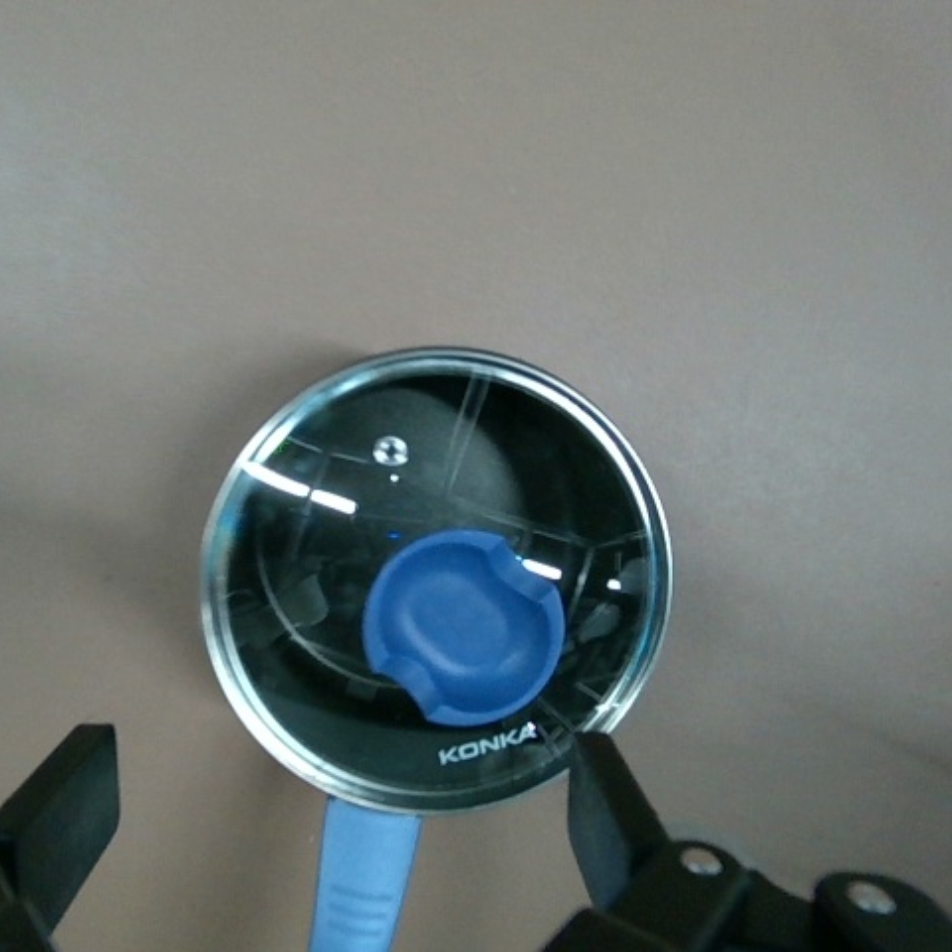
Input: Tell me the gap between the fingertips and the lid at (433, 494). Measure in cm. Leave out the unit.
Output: 18.3
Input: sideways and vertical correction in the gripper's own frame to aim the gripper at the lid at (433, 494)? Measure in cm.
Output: right: 2.8 / up: 4.2
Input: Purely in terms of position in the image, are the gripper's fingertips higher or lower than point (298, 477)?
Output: lower
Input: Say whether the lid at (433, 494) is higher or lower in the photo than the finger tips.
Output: higher
